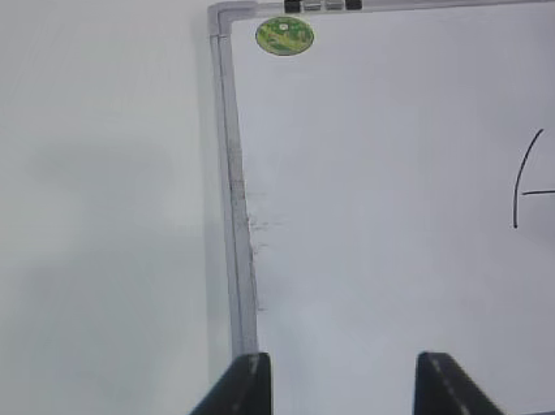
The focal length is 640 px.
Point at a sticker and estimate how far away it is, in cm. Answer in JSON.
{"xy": [283, 34], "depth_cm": 56.7}
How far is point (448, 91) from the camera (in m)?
0.539
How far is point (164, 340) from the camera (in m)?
0.416
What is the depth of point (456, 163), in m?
0.499
